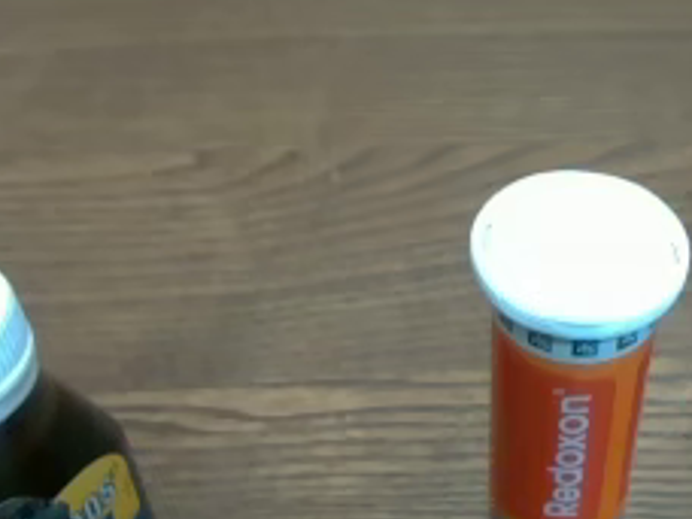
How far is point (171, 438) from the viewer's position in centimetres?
30.1

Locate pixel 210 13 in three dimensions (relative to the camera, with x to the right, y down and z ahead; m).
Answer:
(-0.062, -0.118, 0.487)

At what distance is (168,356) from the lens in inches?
12.78

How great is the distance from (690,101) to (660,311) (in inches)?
11.75

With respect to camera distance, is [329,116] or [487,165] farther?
[329,116]

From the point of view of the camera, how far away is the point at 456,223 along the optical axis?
35.9 centimetres

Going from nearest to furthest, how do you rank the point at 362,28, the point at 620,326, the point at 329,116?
the point at 620,326 < the point at 329,116 < the point at 362,28

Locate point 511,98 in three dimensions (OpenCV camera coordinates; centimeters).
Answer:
(7.1, -6.9, 41.7)

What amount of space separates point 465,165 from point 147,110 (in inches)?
5.36

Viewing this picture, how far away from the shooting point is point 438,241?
35.3 cm

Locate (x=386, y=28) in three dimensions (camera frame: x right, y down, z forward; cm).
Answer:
(2.0, -10.9, 46.8)

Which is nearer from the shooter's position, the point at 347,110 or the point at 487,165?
the point at 487,165

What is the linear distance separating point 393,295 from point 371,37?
0.171 m

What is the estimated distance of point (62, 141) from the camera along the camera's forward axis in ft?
1.367

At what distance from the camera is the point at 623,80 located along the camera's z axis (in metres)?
0.421

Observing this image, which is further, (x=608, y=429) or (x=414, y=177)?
(x=414, y=177)

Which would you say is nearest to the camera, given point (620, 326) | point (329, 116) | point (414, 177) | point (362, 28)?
point (620, 326)

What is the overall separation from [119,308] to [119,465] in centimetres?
12.2

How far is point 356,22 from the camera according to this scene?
472 millimetres

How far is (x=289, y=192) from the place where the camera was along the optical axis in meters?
0.381

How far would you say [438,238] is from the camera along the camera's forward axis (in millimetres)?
354

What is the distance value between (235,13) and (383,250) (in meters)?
0.187
